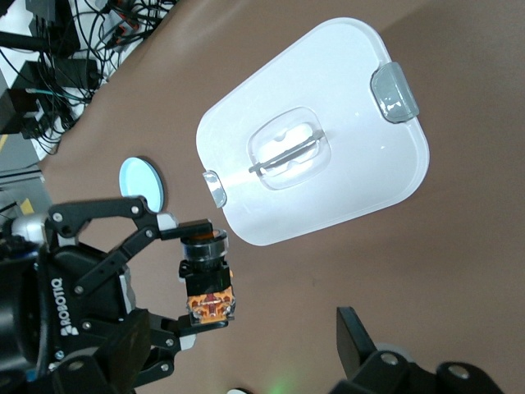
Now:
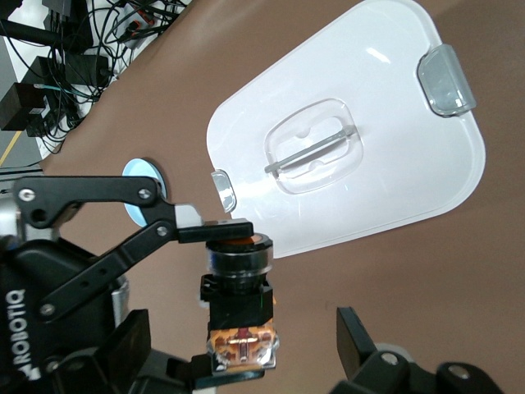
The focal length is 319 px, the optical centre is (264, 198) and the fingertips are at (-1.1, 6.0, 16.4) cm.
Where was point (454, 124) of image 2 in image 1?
[402, 129]
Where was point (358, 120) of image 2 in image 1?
[325, 125]
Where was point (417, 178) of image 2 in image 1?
[375, 174]
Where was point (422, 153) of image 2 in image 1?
[378, 154]
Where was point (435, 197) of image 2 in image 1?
[390, 190]
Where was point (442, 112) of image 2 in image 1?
[392, 119]
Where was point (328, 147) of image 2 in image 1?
[302, 149]
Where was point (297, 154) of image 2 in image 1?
[277, 157]
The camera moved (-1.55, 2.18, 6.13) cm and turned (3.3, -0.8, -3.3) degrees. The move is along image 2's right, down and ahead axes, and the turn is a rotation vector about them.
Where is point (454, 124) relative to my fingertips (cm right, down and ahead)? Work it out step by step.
In image 1: (402, 129)
Lens distortion: small
With the camera's turn undone = (402, 129) rotated by (-3.3, 0.8, 3.3) degrees = (409, 156)
Disparity in x = 409 - 454 = -45 px
Pixels from centre = 409 - 264 = 145 px
Depth = (focal length * move right - pixels from centre * move ahead) / disparity = (319 * (-1.55) - 145 * 6.13) / (-45) = (-494.45 - 888.85) / (-45) = -1383.3 / (-45) = 30.7 cm
Right of the camera: about 18.6 cm
Down from the camera: about -7.2 cm
Offset = (right, down, depth) - fingertips = (18.6, -7.2, 30.7) - (-1.1, 6.0, 16.4) = (19.7, -13.2, 14.3) cm
Would closing now pinch that exact spot? no
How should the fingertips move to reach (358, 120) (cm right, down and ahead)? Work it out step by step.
In image 1: (325, 125)
Lens distortion: small
With the camera's turn undone = (325, 125) rotated by (-3.3, 0.8, 3.3) degrees = (332, 148)
Disparity in y = 148 - 120 = 28 px
Pixels from centre = 148 - 198 = -50 px
Depth = (focal length * move down - pixels from centre * move ahead) / disparity = (319 * 2.18 - (-50) * 6.13) / 28 = (695.42 - (-306.5)) / 28 = 1001.92 / 28 = 35.8 cm
Right of the camera = (x - centre x) * depth / focal length = (358 - 264) * 35.8 / 319 = 10.5 cm
Down from the camera = (y - centre y) * depth / focal length = (120 - 198) * 35.8 / 319 = -8.8 cm
Offset = (right, down, depth) - fingertips = (10.5, -8.8, 35.8) - (-1.1, 6.0, 16.4) = (11.6, -14.8, 19.4) cm
Would closing now pinch that exact spot? no
